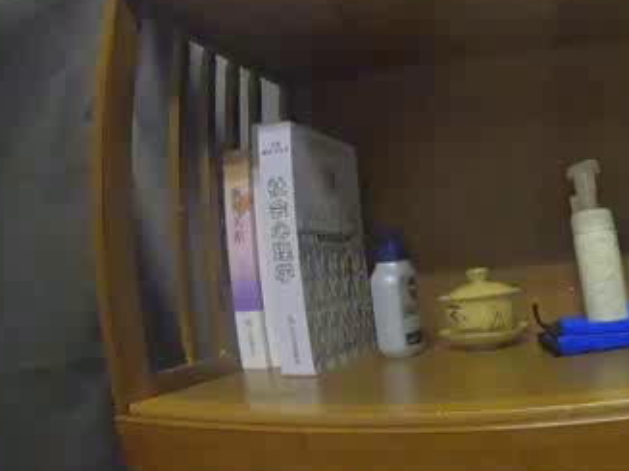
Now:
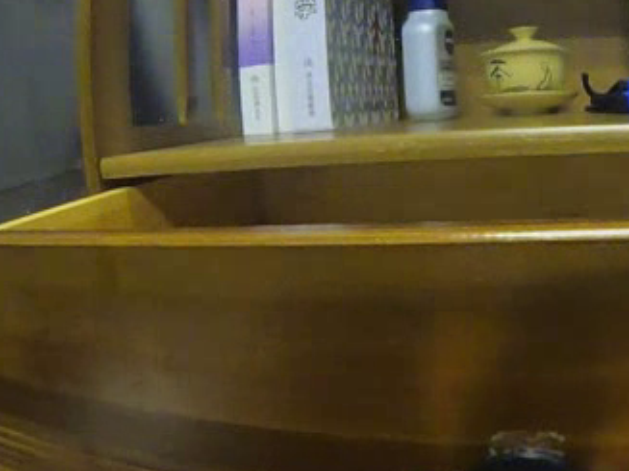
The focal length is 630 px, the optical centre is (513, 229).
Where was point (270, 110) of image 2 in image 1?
[263, 350]
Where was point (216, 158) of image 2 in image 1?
[225, 417]
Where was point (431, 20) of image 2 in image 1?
[395, 271]
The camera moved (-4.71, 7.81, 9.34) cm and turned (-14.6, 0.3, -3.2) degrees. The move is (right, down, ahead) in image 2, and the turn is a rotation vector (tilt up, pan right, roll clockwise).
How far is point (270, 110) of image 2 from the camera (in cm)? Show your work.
Match in image 1: (263, 350)
Lens distortion: too large to triangulate
Depth by eye ≈ 46.5 cm
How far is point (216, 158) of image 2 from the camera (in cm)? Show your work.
Match in image 1: (225, 417)
Lens distortion: too large to triangulate
Depth by eye ≈ 30.6 cm
